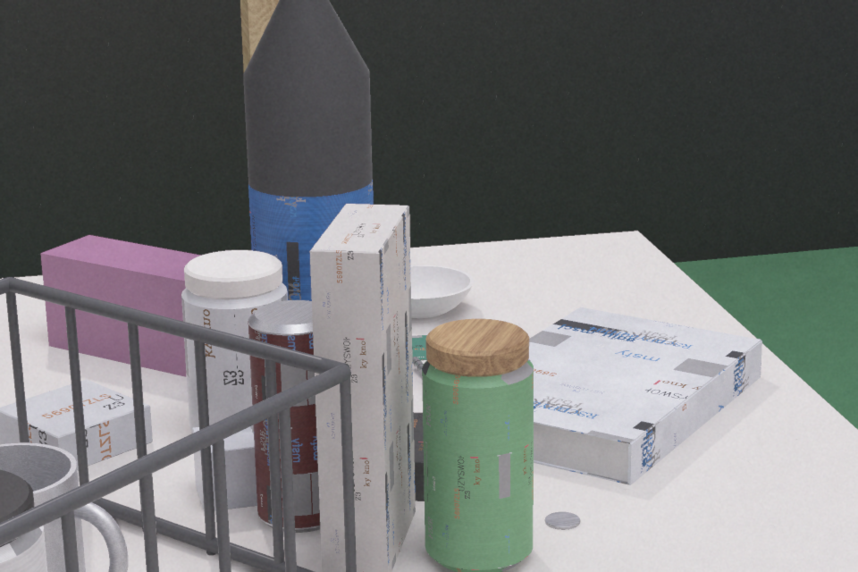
how far the box located at x=380, y=381 from the spot at pixel x=339, y=271
No need to be exact. 7 cm
Of the two, the spot at pixel x=498, y=437 and the book located at x=629, y=390, which is closest to the camera? The spot at pixel x=498, y=437
distance from camera to the box located at x=380, y=381? No need to be exact. 99 cm
Camera-to-coin located at x=562, y=520 range? No need to be exact. 110 cm
Is distance camera to the spot at pixel x=555, y=5 smaller than 800 cm? (yes/no) Yes
